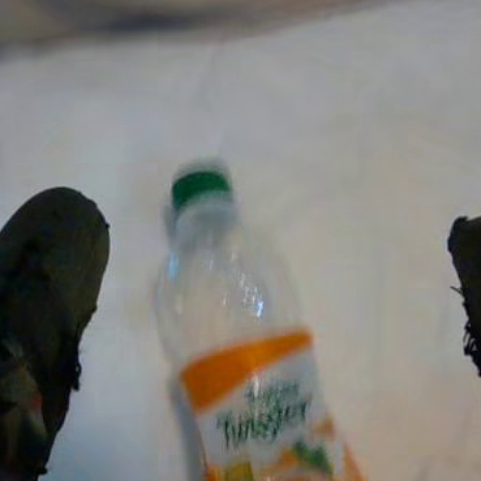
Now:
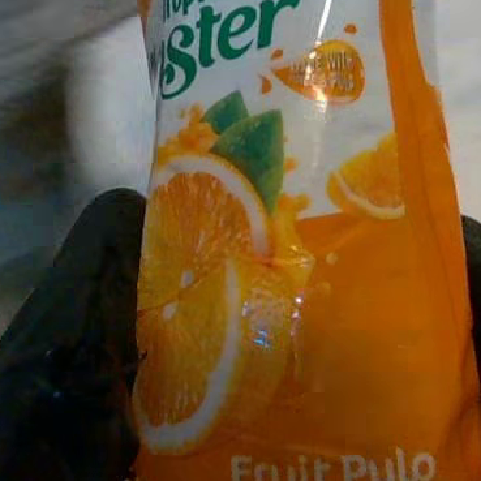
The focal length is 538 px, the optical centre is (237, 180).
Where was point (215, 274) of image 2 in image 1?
out of view
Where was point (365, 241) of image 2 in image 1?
out of view
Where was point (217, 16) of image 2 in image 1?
moved
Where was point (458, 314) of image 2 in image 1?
moved
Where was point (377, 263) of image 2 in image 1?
out of view
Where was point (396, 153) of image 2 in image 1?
moved
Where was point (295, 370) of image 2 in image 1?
out of view
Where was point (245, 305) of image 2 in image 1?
out of view
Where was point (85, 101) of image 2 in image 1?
out of view
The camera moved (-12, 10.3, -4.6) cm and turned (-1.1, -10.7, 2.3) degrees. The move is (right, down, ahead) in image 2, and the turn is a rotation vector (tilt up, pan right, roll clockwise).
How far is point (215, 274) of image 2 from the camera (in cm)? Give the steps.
Match in image 1: out of view, so can't triangulate
Estimated depth ~ 6.5 cm
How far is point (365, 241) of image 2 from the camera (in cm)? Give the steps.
Match in image 1: out of view, so can't triangulate
Estimated depth ~ 6.4 cm
